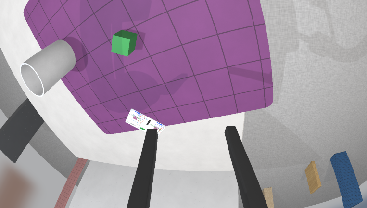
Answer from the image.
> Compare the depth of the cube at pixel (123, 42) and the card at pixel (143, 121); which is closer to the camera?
The cube.
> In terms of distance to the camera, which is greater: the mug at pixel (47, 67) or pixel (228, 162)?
Pixel (228, 162).
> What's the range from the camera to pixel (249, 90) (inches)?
10.3 in.
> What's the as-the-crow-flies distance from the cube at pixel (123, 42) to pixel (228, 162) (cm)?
39.1 cm.
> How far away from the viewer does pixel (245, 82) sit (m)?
0.255 m.
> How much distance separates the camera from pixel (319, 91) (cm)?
89.1 cm.
